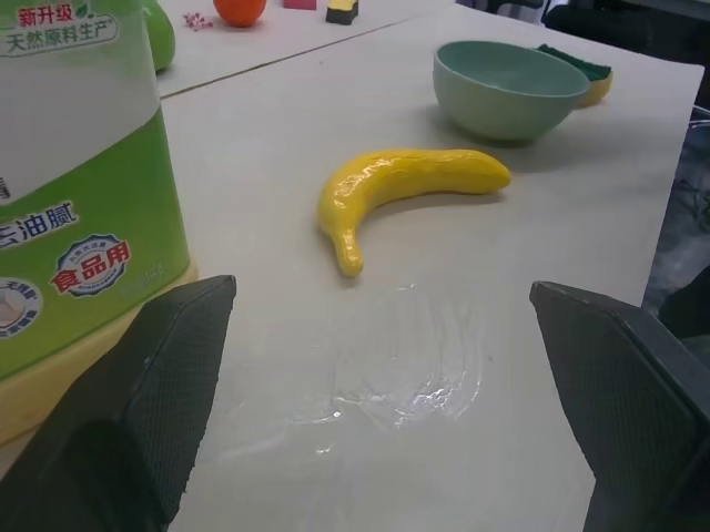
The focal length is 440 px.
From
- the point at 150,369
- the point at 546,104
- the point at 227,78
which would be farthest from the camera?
the point at 227,78

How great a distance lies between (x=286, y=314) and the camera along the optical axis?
21.3cm

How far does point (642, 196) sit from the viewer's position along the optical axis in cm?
32.6

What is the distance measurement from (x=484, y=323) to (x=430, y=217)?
8.5 cm

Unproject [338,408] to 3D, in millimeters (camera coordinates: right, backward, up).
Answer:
(-7, -180, -58)

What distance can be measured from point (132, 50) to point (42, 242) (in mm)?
53

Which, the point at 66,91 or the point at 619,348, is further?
the point at 66,91

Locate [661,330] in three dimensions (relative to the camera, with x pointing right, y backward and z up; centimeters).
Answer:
(5.0, -7.1, -1.0)

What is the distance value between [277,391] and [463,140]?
0.885ft

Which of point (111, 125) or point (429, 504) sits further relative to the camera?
point (429, 504)

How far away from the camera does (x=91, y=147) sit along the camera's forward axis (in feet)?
0.344

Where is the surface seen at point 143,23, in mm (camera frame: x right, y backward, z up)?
(-50, -102, 58)

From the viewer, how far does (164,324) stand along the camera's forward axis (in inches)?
2.78

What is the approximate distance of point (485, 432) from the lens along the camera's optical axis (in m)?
0.177

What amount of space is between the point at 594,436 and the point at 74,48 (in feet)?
0.421

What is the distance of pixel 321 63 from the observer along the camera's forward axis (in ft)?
1.534

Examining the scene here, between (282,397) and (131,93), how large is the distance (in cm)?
12.5

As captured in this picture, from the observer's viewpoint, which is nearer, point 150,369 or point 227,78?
point 150,369

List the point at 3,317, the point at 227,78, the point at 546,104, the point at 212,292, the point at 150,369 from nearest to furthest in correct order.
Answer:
the point at 150,369, the point at 212,292, the point at 3,317, the point at 546,104, the point at 227,78

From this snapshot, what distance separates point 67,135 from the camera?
100 millimetres

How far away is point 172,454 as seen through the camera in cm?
6.7

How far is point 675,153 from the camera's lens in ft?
1.267

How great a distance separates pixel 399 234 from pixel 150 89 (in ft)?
0.576
